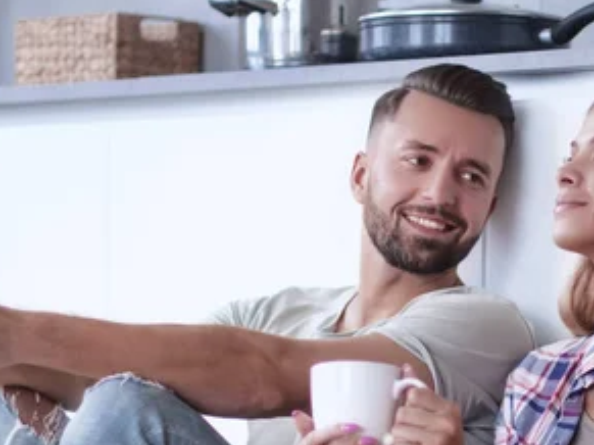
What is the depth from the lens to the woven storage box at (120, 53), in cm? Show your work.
Opposite edges: (13, 52), (204, 39)
Physical size across the line of sight ≈ 32.7 cm
Apparent size = √((204 − 13)² + (52 − 39)²) = 191 px
Focal length ≈ 1810 px
Depth = focal length × physical size ÷ apparent size = 1810 × 32.7 ÷ 191 = 309.9 cm
